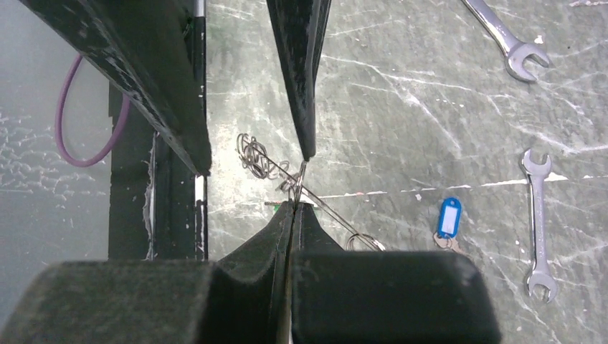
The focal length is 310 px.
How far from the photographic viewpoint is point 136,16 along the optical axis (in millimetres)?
90

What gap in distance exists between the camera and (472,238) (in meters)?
0.359

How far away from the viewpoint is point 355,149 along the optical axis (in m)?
0.382

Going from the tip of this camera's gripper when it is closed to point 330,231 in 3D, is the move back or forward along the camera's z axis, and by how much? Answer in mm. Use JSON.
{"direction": "forward", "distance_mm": 218}

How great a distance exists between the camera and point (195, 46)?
414mm

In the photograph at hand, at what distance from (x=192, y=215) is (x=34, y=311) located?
0.368 m

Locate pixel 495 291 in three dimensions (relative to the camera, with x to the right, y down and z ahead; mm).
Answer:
(210, 136, 348)

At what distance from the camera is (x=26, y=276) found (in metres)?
0.372

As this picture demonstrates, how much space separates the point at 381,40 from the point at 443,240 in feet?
0.861

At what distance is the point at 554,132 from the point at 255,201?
1.224 ft

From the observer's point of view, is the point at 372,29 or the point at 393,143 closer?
the point at 393,143

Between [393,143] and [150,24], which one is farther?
[393,143]

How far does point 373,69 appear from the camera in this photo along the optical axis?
399 mm

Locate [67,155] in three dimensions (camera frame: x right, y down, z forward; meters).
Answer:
(-0.293, -0.019, 0.373)

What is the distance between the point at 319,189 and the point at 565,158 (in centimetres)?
29.7

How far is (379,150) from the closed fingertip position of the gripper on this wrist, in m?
0.253

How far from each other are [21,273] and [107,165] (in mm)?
163

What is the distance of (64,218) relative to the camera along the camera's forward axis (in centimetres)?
38.2

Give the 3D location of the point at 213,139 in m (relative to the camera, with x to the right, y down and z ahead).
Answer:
(-0.122, -0.039, 0.393)

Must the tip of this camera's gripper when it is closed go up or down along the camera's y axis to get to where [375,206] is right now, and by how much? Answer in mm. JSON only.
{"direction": "down", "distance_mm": 23}

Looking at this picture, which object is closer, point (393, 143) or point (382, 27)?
point (393, 143)

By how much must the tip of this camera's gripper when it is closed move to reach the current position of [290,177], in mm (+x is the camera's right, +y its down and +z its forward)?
(-18, -10, 228)

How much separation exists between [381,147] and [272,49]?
0.636 feet

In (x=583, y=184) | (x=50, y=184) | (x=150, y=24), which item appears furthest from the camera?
(x=50, y=184)

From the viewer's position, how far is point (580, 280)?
0.346 meters

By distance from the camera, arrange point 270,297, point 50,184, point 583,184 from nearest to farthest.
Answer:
1. point 270,297
2. point 583,184
3. point 50,184

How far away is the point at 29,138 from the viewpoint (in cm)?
40.1
